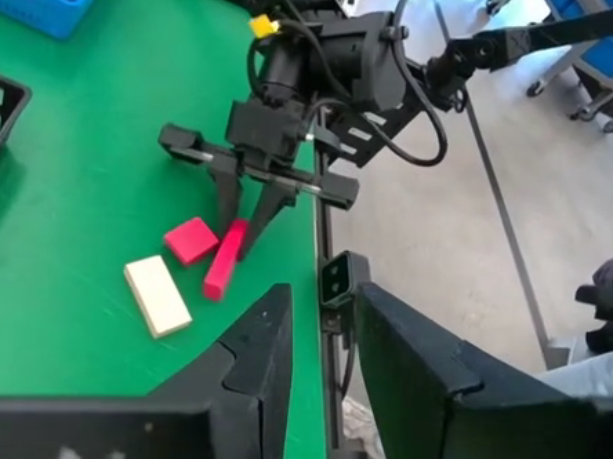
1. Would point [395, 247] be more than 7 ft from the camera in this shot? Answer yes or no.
No.
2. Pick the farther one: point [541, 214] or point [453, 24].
Point [453, 24].
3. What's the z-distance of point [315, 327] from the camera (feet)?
About 1.3 ft.
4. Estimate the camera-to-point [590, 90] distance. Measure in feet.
About 11.1 ft.
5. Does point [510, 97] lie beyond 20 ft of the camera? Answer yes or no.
No.
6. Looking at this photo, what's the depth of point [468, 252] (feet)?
About 6.3 ft.
